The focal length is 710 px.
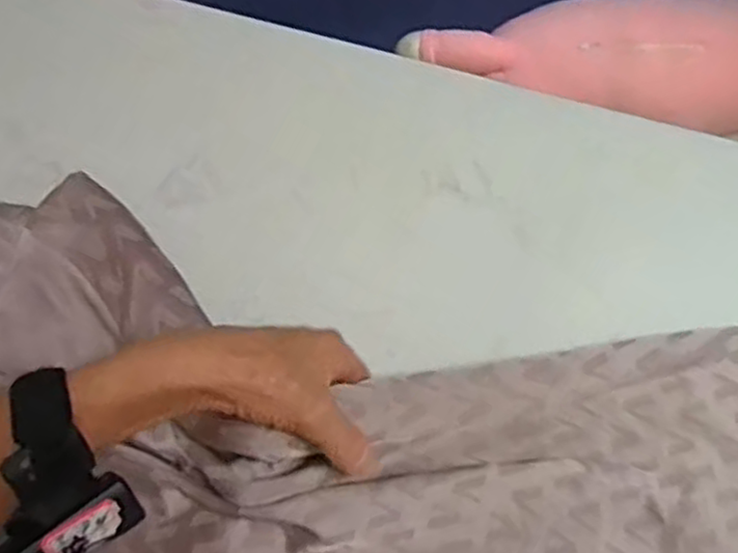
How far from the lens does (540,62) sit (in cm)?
70.4

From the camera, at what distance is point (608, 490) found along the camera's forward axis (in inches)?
17.32

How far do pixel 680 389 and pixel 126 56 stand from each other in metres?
0.51

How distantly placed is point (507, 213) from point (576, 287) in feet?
0.26

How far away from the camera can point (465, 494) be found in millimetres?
443

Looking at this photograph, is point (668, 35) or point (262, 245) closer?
point (262, 245)

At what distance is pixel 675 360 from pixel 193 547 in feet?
1.09

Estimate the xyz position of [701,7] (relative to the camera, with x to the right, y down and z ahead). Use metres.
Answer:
(0.334, -0.267, 0.680)

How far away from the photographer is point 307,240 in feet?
1.81

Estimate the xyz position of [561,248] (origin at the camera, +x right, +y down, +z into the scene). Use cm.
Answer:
(14.9, -2.1, 52.8)

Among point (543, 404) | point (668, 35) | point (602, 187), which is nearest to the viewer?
point (543, 404)

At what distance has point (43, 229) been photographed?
0.54m

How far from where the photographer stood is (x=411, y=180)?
559 mm

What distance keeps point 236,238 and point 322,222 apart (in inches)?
2.52

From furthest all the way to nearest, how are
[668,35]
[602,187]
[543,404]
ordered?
1. [668,35]
2. [602,187]
3. [543,404]

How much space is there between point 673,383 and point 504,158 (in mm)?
213

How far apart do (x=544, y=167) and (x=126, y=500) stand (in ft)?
1.20

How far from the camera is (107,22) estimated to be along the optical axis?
25.20 inches

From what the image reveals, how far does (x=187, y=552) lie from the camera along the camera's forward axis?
451 millimetres

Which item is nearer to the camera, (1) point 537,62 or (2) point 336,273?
(2) point 336,273

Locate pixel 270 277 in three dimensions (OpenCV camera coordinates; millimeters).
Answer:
(-68, 2, 542)

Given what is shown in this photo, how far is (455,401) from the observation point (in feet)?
1.47
